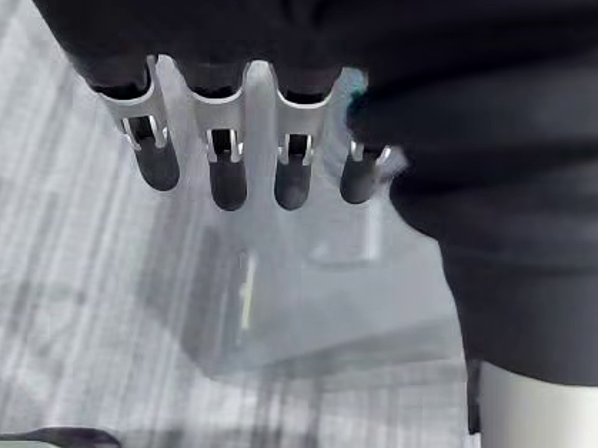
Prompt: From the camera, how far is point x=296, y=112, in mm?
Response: 138 millimeters

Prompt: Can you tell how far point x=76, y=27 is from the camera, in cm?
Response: 7.9 centimeters

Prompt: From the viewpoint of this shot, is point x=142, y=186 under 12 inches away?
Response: no

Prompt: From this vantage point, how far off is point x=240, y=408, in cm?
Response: 57.7 centimeters

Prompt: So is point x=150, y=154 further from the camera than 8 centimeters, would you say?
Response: yes

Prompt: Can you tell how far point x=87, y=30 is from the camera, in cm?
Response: 8.0 centimeters

